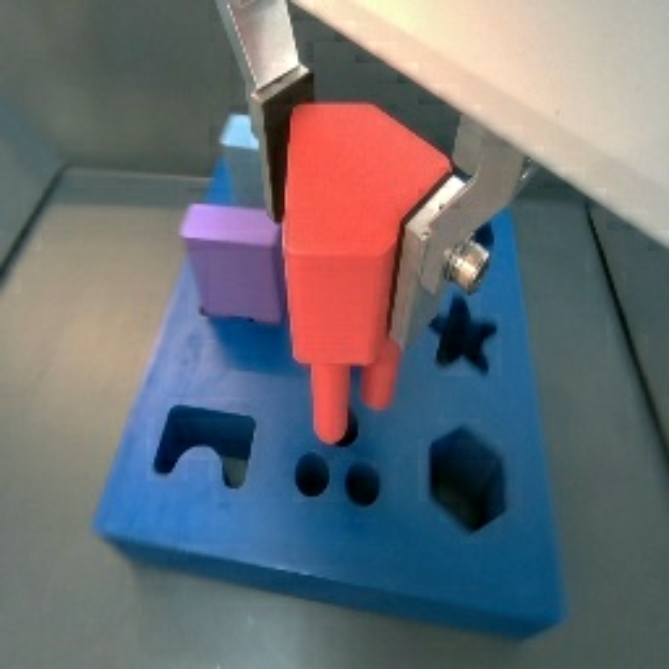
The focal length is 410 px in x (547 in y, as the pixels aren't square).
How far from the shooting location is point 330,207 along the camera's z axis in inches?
4.52

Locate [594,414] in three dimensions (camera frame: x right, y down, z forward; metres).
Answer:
(0.186, 0.042, 0.281)

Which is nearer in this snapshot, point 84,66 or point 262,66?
point 262,66

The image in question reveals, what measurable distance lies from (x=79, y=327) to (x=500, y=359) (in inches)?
12.13

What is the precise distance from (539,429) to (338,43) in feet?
0.833

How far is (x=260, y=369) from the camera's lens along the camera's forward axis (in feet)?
0.794

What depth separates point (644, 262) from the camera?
314 millimetres

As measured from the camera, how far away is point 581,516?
0.251m

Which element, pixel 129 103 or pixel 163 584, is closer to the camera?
pixel 163 584

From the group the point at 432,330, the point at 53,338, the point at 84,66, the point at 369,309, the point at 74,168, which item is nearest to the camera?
the point at 369,309

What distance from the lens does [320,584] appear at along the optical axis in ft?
0.657

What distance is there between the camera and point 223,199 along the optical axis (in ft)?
1.009

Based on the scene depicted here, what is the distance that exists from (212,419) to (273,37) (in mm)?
159

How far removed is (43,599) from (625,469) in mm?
364

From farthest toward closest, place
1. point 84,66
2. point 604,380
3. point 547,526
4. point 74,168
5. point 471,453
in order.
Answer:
point 74,168, point 84,66, point 604,380, point 471,453, point 547,526

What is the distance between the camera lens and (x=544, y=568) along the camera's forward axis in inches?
7.53

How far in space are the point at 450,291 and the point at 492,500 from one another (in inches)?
3.94

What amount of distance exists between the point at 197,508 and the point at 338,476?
73mm

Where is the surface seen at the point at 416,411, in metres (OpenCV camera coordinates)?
(0.050, 0.033, 0.229)

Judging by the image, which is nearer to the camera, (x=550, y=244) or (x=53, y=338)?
(x=53, y=338)

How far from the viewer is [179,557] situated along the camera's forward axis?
0.687 feet

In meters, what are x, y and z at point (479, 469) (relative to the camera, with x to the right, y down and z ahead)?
(0.088, 0.059, 0.235)

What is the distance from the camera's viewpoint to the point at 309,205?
0.115 metres
